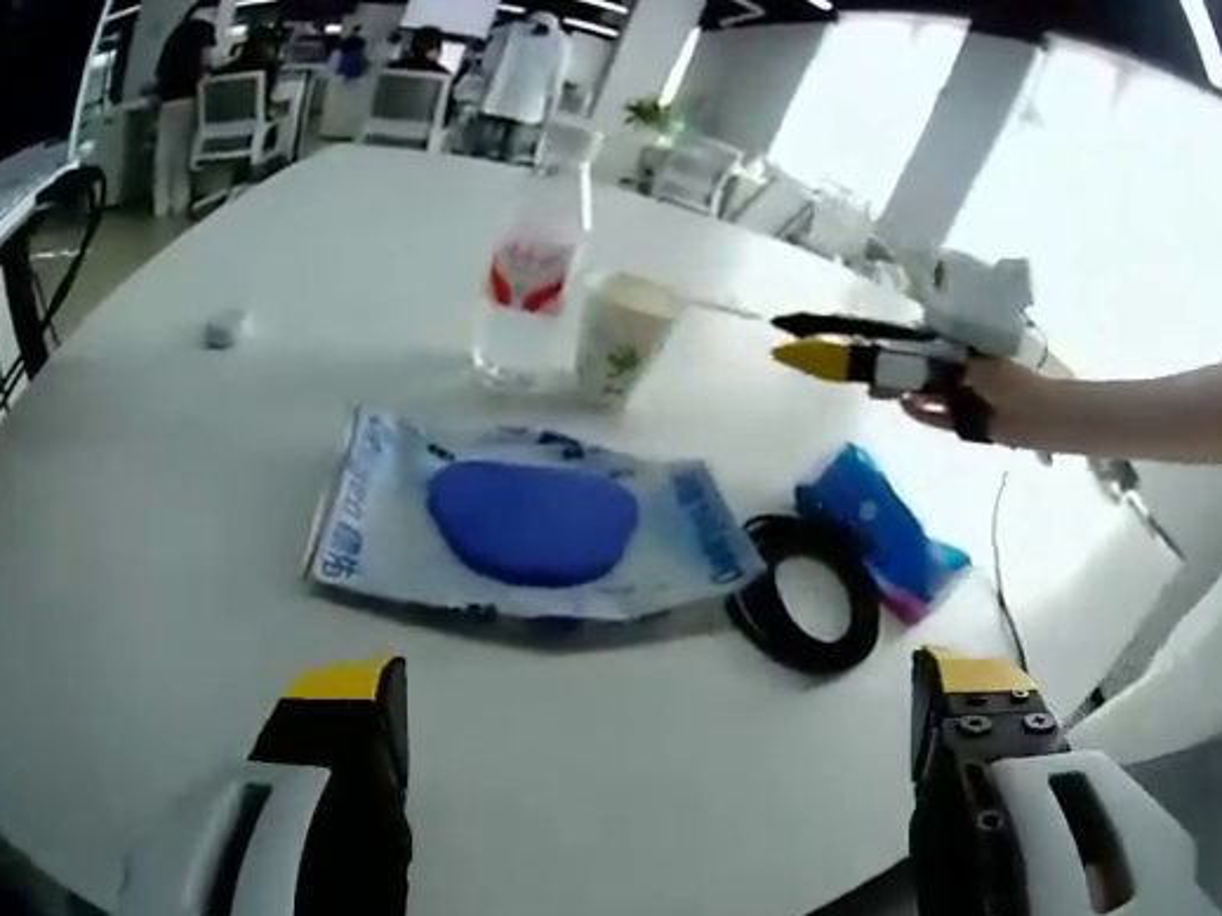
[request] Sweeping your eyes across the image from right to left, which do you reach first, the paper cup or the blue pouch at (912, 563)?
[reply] The blue pouch
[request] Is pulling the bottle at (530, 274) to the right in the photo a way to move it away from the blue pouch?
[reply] No
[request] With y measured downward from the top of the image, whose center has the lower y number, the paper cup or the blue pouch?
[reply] The paper cup
